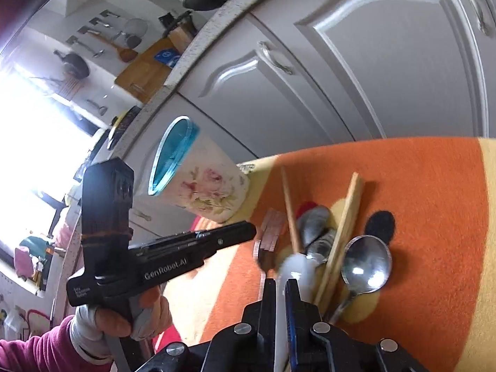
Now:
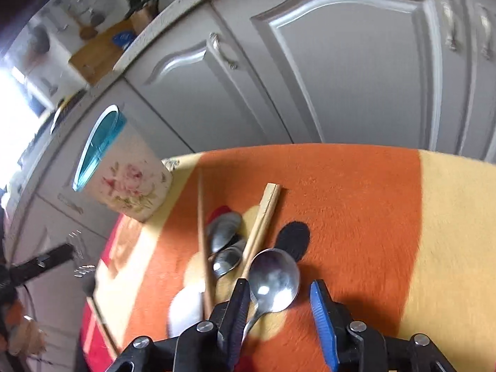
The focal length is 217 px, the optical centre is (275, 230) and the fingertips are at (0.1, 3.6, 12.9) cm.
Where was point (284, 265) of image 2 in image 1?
[375, 250]
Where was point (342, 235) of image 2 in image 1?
[423, 220]
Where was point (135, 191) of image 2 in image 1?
[216, 193]
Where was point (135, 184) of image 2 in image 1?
[215, 187]
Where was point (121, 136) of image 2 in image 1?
[196, 142]
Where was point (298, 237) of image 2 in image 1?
[384, 225]
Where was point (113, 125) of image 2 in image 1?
[188, 131]
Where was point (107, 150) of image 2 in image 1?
[185, 155]
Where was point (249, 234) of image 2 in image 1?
[337, 225]
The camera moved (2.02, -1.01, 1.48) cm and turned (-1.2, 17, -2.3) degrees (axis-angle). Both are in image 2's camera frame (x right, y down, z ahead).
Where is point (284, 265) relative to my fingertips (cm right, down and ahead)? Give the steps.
In image 1: (375, 250)
Lens distortion: too large to triangulate
Depth ≈ 13.7 cm
Right of the camera = (x - centre x) × depth / focal length = (284 - 275) × 13.7 / 217 = 0.6 cm
Down from the camera = (y - centre y) × depth / focal length = (265 - 230) × 13.7 / 217 = 2.2 cm
Offset = (right, down, depth) - fingertips = (0.6, 2.2, 13.7) - (0.1, 3.6, 12.9) = (0.5, -1.4, 0.8) cm
Between the fingers? maybe
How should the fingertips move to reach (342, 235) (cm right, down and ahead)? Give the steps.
In image 1: (423, 220)
Lens distortion: large, but it mostly cancels out here
Corrected for the turn = (423, 220) rotated by (1.2, -17, 2.3) degrees = (343, 221)
Disparity in y = 221 - 235 = -14 px
Pixels from centre = 221 - 230 = -9 px
Depth = (focal length × move down - pixels from centre × move ahead) / disparity = (217 × (-1.01) - (-9) × 1.48) / (-14) = (-219.17 - (-13.32)) / (-14) = -205.85 / (-14) = 14.7 cm
Right of the camera ≈ 4.7 cm
Down from the camera ≈ 0.3 cm
Offset = (right, down, depth) - fingertips = (4.7, 0.3, 14.7) - (0.1, 3.6, 12.9) = (4.6, -3.3, 1.8) cm
Between the fingers? no
